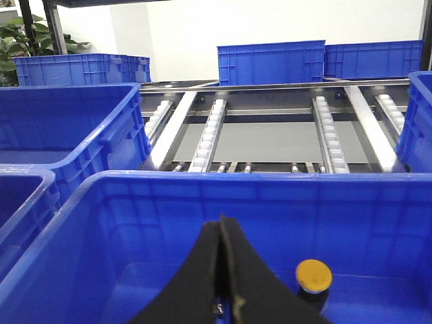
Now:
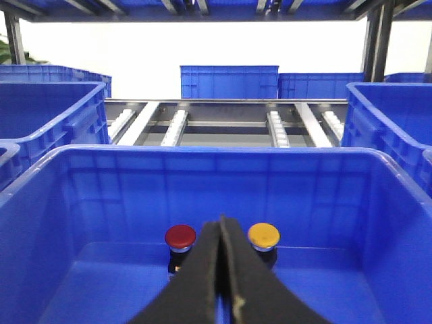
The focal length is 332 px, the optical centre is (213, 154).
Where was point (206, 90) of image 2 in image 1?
[246, 71]
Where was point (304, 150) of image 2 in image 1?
[360, 178]
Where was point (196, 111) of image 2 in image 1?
[235, 99]
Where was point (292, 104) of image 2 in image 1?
[341, 87]
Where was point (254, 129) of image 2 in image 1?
[299, 117]
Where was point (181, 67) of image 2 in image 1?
[218, 48]
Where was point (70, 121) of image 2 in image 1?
[106, 134]
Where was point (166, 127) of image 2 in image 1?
[205, 117]
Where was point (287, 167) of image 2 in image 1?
[340, 195]
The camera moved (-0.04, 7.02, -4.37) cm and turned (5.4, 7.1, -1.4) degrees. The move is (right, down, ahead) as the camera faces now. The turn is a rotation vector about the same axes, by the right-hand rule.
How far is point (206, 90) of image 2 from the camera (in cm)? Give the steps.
Same point in image 1: (246, 71)
Lens distortion: small
Without the rotation = (246, 71) rotated by (-5.4, -7.1, 1.4) degrees = (206, 104)
Parallax in y = 104 - 90 = 14 px
Pixels from centre = 104 - 154 = -50 px
Depth = (focal length * move down - pixels from centre * move ahead) / parallax = (332 * 7.02 - (-50) * (-4.37)) / 14 = (2330.64 - 218.5) / 14 = 2112.14 / 14 = 150.9 cm
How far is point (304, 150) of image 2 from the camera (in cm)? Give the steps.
Same point in image 1: (360, 178)
Lens distortion: small
Without the rotation = (360, 178) rotated by (-5.4, -7.1, 1.4) degrees = (314, 211)
Parallax in y = 211 - 150 = 61 px
Pixels from centre = 211 - 154 = 57 px
Depth = (focal length * move down - pixels from centre * move ahead) / parallax = (332 * 7.02 - 57 * (-4.37)) / 61 = (2330.64 - (-249.09)) / 61 = 2579.73 / 61 = 42.3 cm
